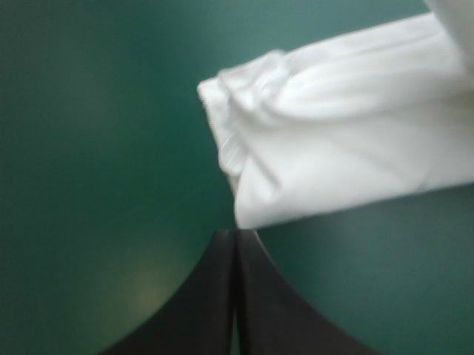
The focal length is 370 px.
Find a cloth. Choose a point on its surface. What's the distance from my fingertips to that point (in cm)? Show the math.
Where the fingertips would meet: at (238, 255), depth ≈ 12.0 cm
Cloth: at (356, 118), depth ≈ 30.3 cm
Ahead = object depth - fingertip depth = 30.3 - 12.0 = 18.3 cm
Right of the fingertips ≈ 9.9 cm
Down from the fingertips ≈ -6.5 cm
Straight-line distance = √(ahead² + right² + down²) = √(18.3² + 9.9² + (-6.5)²) = 21.8 cm
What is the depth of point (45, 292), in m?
0.338
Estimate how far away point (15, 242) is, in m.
0.345
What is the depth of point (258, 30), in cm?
32.9
